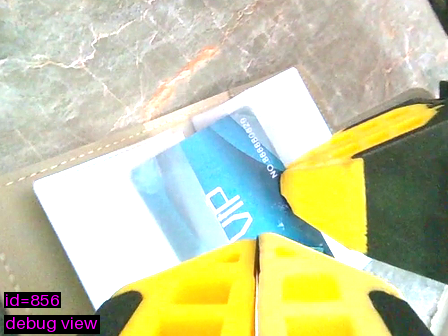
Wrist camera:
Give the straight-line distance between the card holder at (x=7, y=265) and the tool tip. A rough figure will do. approx 7 centimetres
